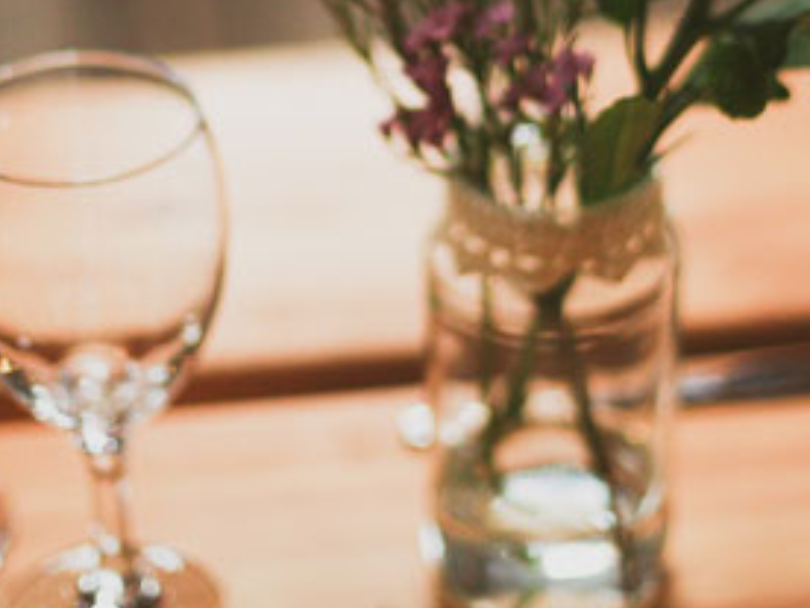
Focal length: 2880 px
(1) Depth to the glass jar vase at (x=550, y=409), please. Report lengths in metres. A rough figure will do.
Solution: 0.85m
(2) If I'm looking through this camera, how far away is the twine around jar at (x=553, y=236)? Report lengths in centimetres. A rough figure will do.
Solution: 81cm
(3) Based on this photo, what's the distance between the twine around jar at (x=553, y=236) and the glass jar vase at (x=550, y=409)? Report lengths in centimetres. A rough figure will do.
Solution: 7cm
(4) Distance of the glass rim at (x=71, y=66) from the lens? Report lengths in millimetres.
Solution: 871mm
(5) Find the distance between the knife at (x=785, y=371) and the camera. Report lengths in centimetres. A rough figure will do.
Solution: 95cm
